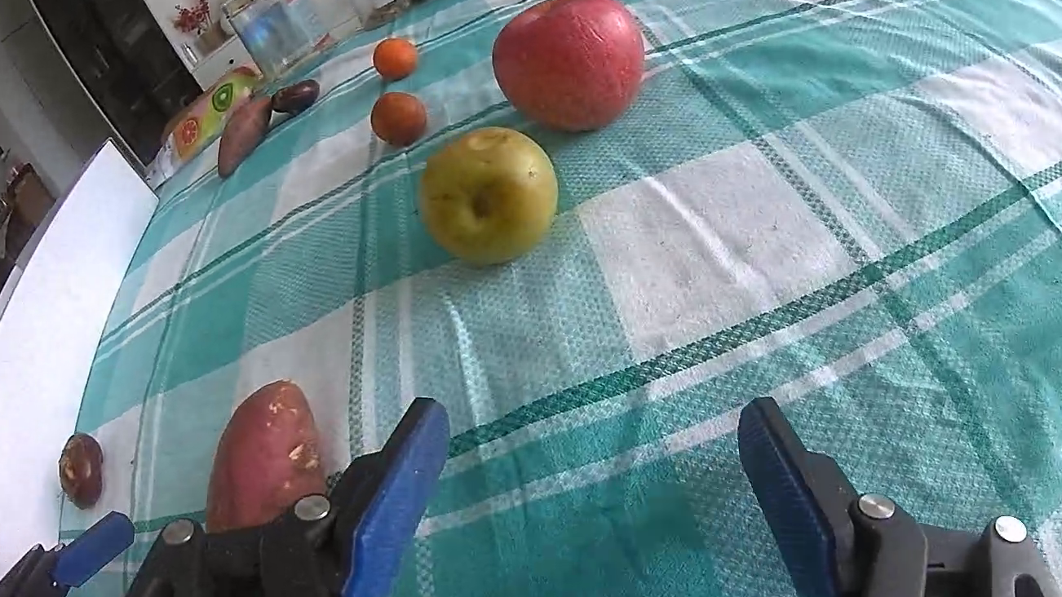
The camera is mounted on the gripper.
the yellow-green apple located at <490, 196>, width 4.8 cm
Depth of the yellow-green apple located at <490, 196> from the viewer? 15.9 cm
Checking: how far is the yellow-green apple located at <490, 196> from the red apple located at <569, 61>? 7.1 cm
Give me the range from the camera to the red apple located at <569, 61>. 18.8 cm
